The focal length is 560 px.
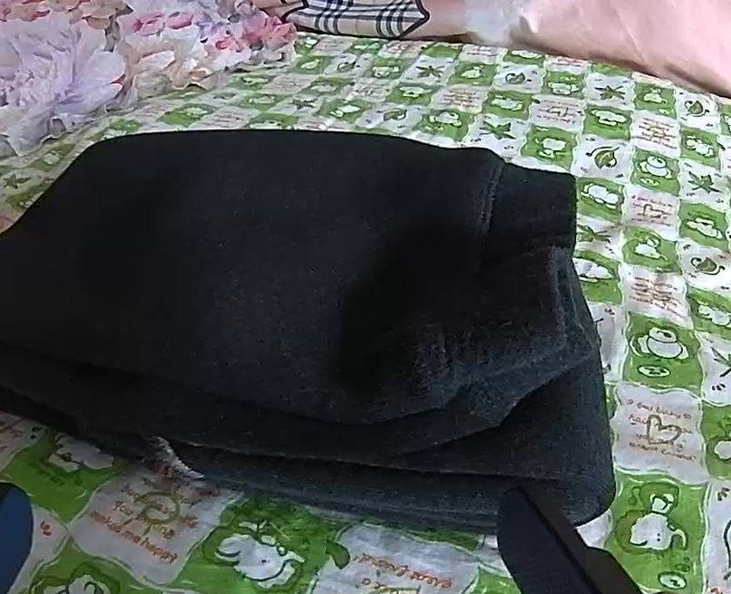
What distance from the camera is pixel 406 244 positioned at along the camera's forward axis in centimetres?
17.2

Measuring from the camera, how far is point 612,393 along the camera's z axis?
8.24 inches

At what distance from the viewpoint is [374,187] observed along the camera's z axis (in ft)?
0.62

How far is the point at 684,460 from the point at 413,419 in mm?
117

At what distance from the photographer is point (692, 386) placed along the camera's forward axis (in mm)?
207

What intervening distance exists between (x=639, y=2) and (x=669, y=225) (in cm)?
23.2

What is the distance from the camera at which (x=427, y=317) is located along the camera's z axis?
0.14 metres

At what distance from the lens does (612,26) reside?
41.8cm

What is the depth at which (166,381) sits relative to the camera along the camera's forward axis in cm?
14.3

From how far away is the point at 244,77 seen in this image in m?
0.50

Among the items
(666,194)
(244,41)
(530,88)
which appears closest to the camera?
(666,194)

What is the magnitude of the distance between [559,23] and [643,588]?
451 millimetres

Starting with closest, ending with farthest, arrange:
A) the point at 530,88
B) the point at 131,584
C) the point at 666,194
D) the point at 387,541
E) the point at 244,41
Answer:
1. the point at 131,584
2. the point at 387,541
3. the point at 666,194
4. the point at 530,88
5. the point at 244,41

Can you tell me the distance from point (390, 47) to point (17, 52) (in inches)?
13.87

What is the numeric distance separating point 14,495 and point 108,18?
52.5 centimetres

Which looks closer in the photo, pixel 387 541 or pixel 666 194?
pixel 387 541

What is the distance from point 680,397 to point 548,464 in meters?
0.11

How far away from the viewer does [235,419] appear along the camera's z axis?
14.1cm

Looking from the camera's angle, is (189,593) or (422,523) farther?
(422,523)

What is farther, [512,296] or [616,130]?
[616,130]

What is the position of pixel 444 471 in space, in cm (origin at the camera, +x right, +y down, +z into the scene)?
(2.2, 4.5, 14.1)

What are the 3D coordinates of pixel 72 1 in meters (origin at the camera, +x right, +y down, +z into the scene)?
(-0.275, -0.302, 0.442)

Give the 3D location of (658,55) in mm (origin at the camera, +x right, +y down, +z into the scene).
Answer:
(270, -213, 416)
